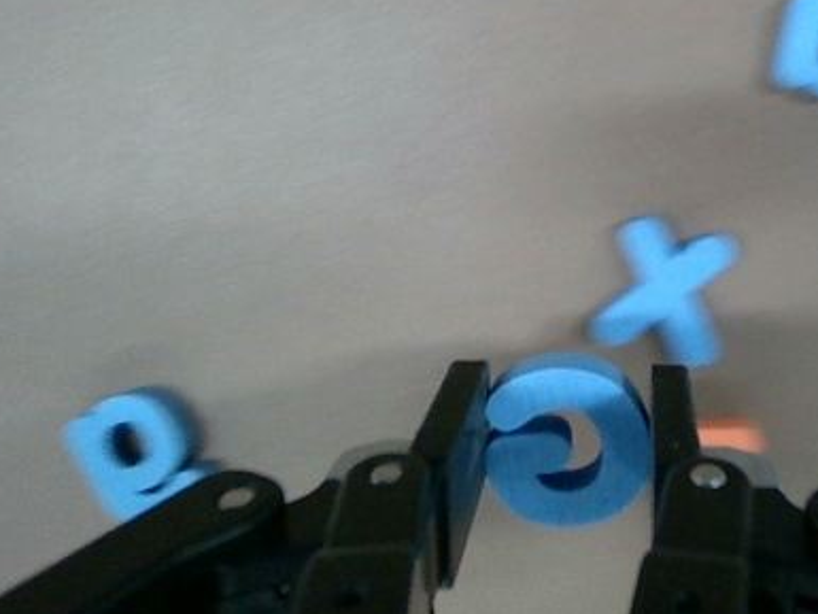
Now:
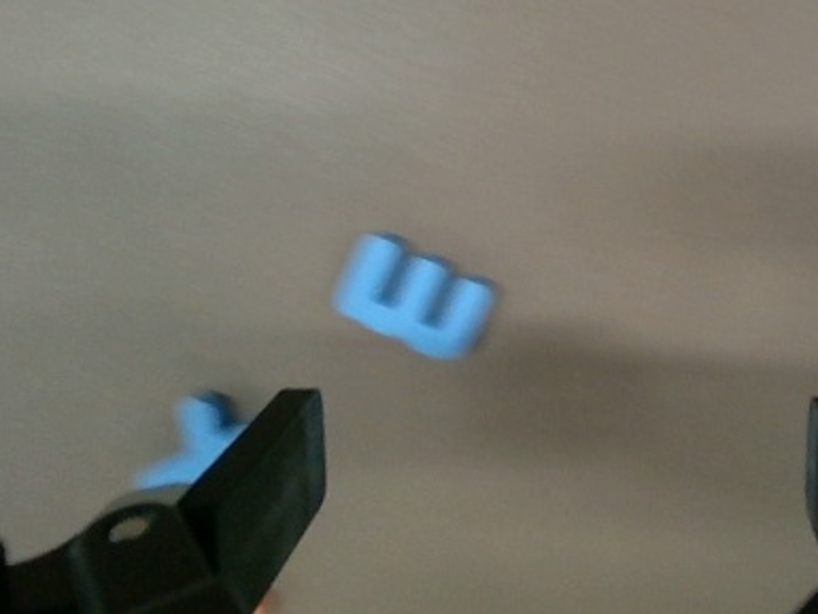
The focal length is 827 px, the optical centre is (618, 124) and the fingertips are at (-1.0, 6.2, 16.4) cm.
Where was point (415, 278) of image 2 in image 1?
out of view
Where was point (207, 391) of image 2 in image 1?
[651, 217]
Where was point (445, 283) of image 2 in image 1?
out of view
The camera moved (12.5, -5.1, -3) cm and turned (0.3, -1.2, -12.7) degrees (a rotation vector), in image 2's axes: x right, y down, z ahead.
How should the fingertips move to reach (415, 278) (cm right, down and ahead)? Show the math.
Match in image 1: out of view, so can't triangulate
Depth by eye ≈ 22.7 cm
Right of the camera = (x − centre x) × depth / focal length = (415 − 618) × 22.7 / 827 = -5.6 cm
Down from the camera = (y − centre y) × depth / focal length = (278 − 124) × 22.7 / 827 = 4.2 cm
From the fingertips = (right, down, depth) − fingertips = (-5.6, 4.2, 22.7) − (-1.0, 6.2, 16.4) = (-4.6, -2.0, 6.3) cm
Between the fingers? no
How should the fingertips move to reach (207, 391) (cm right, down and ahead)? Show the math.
Match in image 1: (651, 217)
Lens distortion: small
Corrected for the turn = (651, 217) rotated by (-0.3, 1.2, 12.7) degrees = (646, 228)
Disparity in x = 646 − 207 = 439 px
Pixels from centre = 646 − 618 = 28 px
Depth = (focal length × move right − pixels from centre × move ahead) / disparity = (827 × 12.5 − 28 × (-3)) / 439 = (10337.5 − (-84)) / 439 = 10421.5 / 439 = 23.7 cm
Right of the camera ≈ -11.9 cm
Down from the camera ≈ 7.8 cm
From the fingertips = (right, down, depth) − fingertips = (-11.9, 7.8, 23.7) − (-1.0, 6.2, 16.4) = (-10.9, 1.6, 7.3) cm
Between the fingers? no
